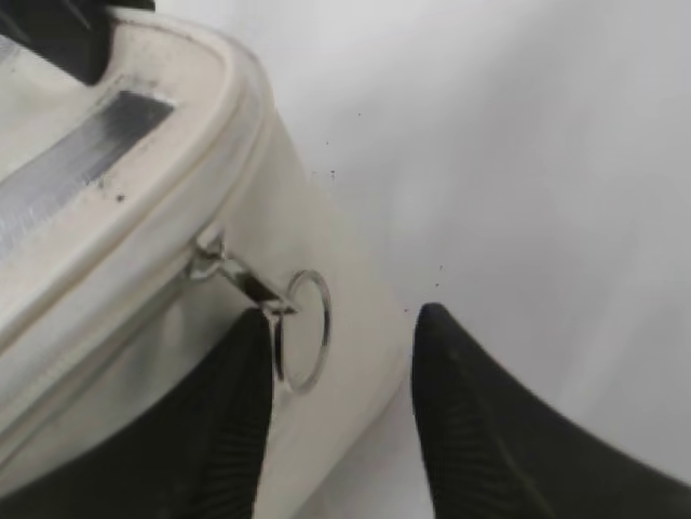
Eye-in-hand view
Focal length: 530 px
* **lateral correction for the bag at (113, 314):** Left 3.9 centimeters
